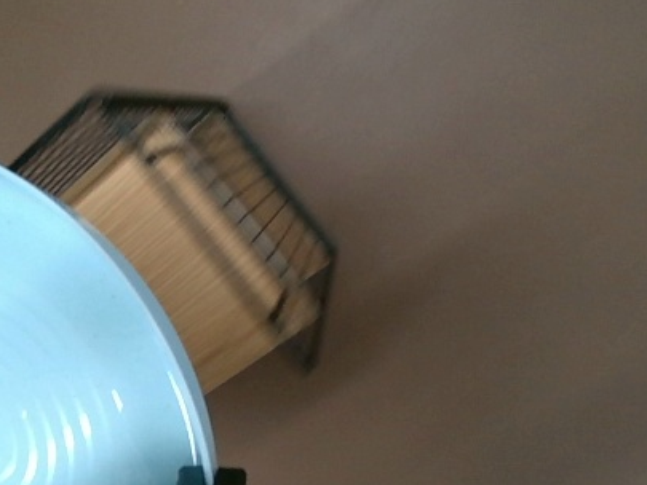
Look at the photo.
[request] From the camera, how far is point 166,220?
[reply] around 0.36 meters
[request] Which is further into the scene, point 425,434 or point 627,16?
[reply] point 425,434
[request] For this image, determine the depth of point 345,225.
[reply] around 0.52 meters
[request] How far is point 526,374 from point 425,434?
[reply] around 0.10 meters
